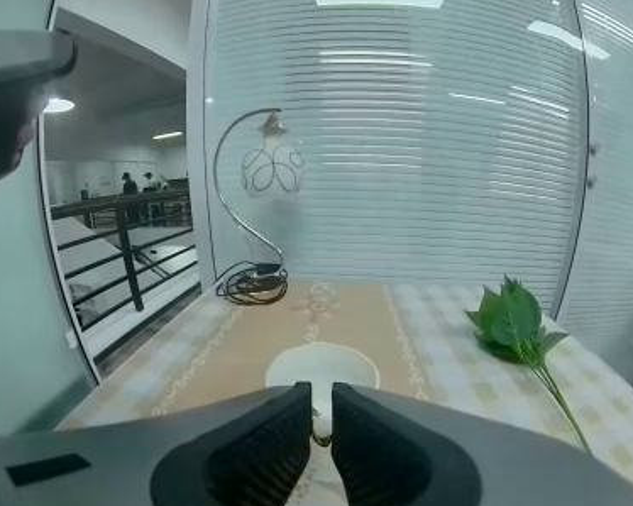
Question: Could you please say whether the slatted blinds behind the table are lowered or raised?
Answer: The blinds are lowered.

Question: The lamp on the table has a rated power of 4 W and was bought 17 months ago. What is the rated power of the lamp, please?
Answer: 4 W

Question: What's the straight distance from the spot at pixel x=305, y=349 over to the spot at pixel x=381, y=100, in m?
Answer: 0.568 m.

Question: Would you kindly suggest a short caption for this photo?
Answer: Gripper over a checked tablecloth

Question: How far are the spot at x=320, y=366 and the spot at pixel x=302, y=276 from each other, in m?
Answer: 0.421 m.

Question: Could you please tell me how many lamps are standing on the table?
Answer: One lamp

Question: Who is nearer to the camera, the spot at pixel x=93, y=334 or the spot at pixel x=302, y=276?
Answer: The spot at pixel x=302, y=276.

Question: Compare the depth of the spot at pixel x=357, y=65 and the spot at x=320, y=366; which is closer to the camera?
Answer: The spot at x=320, y=366.

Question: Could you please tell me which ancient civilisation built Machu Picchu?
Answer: The Inca

